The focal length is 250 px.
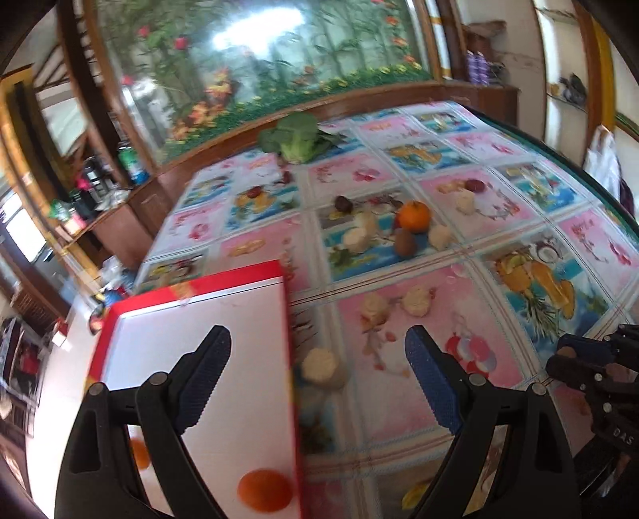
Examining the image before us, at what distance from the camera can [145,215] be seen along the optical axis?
120.2cm

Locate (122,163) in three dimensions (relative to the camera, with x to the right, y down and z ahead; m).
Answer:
(-1.187, -0.611, 1.049)

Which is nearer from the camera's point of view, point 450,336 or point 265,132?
point 450,336

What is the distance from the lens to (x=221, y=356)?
9.5 centimetres

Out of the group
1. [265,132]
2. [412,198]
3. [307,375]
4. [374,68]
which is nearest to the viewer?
[307,375]

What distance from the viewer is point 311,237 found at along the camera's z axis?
0.29 metres

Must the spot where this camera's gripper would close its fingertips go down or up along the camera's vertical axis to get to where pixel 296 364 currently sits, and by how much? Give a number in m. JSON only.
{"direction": "down", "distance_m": 0.046}

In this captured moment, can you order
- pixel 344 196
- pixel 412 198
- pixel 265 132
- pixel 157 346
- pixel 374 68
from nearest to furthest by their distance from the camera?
1. pixel 157 346
2. pixel 412 198
3. pixel 344 196
4. pixel 265 132
5. pixel 374 68

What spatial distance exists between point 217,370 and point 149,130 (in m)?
1.56

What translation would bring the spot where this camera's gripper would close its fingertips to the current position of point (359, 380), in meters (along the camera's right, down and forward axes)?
(0.031, 0.050, 0.031)

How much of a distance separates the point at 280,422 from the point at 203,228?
1.115 feet

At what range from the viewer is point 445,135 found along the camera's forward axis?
40.5cm

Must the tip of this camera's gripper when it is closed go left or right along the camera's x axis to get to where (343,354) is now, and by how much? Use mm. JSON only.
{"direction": "right", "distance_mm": 21}

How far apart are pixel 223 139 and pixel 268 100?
1.061 ft

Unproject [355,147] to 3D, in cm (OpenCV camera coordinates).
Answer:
(7.7, -22.9, 44.6)

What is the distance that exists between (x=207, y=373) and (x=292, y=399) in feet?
0.28

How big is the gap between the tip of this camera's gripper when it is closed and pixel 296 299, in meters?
0.10

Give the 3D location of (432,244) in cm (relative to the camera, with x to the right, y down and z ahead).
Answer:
(11.4, -1.8, 22.3)

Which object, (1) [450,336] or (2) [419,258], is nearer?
(1) [450,336]

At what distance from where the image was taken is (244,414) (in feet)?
0.51

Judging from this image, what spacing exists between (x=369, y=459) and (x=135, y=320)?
0.31 metres

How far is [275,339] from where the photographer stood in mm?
200

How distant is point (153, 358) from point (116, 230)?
4.874 ft

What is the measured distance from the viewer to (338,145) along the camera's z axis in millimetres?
476

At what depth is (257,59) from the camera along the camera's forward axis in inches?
36.52

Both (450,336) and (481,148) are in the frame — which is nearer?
(450,336)

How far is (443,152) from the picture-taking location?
0.36 m
